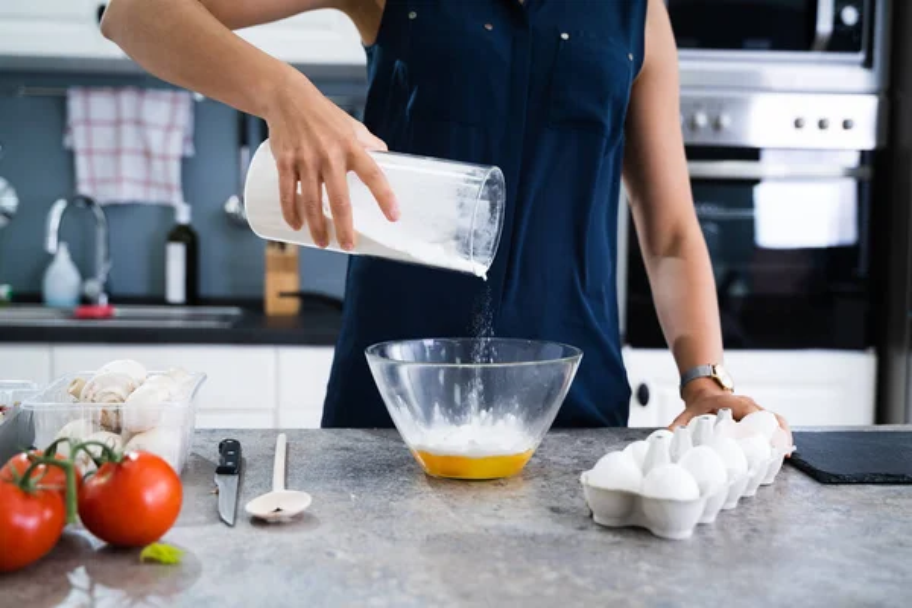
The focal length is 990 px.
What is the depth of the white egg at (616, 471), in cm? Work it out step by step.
Edge pixels: (583, 474), (642, 474)
Real span parallel to the image plane ~ 4.8 cm
Span in pixels = 642 - 583 = 59 px
Depth = focal length * real span / span in pixels = 990 * 4.8 / 59 = 80.5 cm
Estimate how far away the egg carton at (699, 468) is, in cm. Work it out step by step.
Edge pixels: (593, 521), (785, 430)
Real span parallel to the image plane ~ 17.3 cm
Span in pixels = sqrt((785 - 593)**2 + (521 - 430)**2) = 212 px
Depth = focal length * real span / span in pixels = 990 * 17.3 / 212 = 80.8 cm
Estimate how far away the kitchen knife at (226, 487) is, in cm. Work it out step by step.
Edge pixels: (232, 438), (223, 522)
Real span parallel to the image plane ~ 7.5 cm
Span in pixels = sqrt((232 - 223)**2 + (522 - 438)**2) = 84 px
Depth = focal length * real span / span in pixels = 990 * 7.5 / 84 = 88.4 cm
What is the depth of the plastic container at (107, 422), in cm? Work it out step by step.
Edge pixels: (31, 402), (194, 431)
Real span parallel to the image plane ~ 14.9 cm
Span in pixels = sqrt((194 - 31)**2 + (431 - 402)**2) = 166 px
Depth = focal length * real span / span in pixels = 990 * 14.9 / 166 = 88.9 cm
